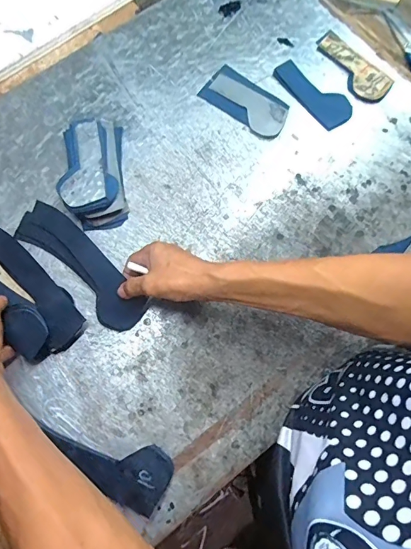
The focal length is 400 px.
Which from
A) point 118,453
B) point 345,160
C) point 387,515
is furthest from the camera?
point 345,160

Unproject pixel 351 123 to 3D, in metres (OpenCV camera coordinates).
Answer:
(0.217, -0.223, 0.588)

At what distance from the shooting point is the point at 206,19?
64.1cm

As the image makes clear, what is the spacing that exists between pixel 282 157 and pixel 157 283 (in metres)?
0.28

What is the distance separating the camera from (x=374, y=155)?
57.4 cm

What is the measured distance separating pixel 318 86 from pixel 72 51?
1.304ft

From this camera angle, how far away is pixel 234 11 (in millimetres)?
643

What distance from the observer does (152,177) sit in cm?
56.9

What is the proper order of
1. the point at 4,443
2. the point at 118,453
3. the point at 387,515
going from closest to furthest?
the point at 387,515
the point at 4,443
the point at 118,453

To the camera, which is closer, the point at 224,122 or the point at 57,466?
the point at 57,466

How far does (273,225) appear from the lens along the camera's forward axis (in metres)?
0.55

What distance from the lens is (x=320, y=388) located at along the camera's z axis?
0.43m

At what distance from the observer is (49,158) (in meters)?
0.57

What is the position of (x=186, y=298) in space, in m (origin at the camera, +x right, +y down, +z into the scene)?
(-0.021, 0.028, 0.450)

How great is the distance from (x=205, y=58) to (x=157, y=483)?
1.980ft

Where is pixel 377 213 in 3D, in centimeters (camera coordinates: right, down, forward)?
(24.1, -8.5, 55.3)

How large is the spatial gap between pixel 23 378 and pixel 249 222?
0.36 metres

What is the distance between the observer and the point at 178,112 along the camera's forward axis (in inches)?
23.44

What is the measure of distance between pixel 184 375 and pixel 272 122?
382 millimetres

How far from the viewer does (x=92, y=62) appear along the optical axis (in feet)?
2.02

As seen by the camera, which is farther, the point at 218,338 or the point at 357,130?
the point at 357,130

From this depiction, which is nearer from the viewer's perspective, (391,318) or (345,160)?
(391,318)

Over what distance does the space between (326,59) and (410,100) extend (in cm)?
14.1
